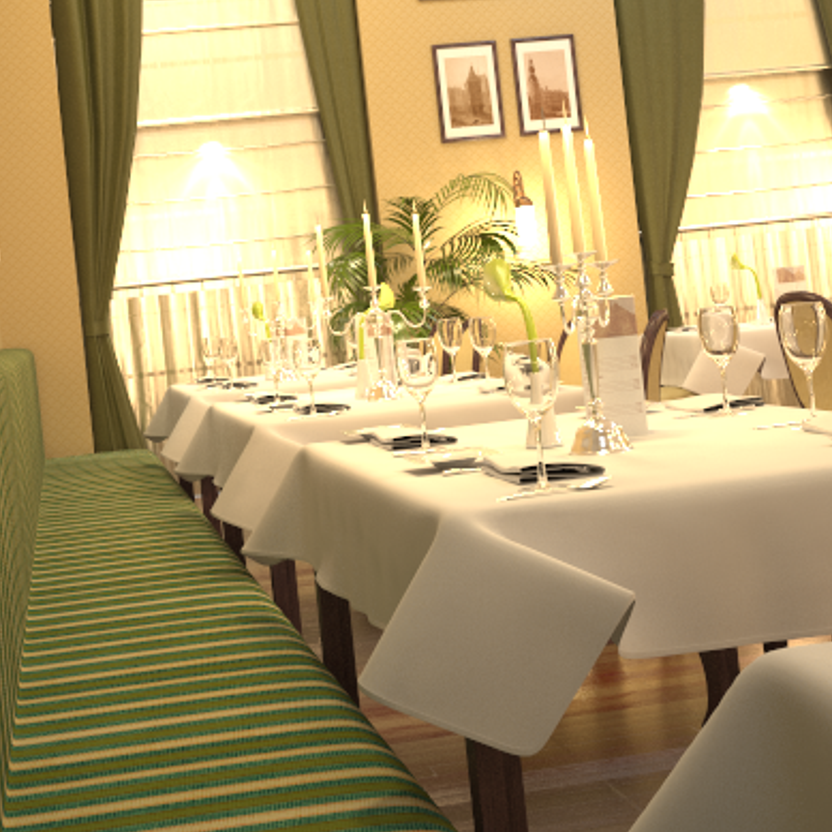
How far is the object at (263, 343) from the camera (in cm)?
897.0
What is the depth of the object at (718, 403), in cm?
424.3
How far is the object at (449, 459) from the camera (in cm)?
343.1
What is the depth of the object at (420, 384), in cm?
389.5
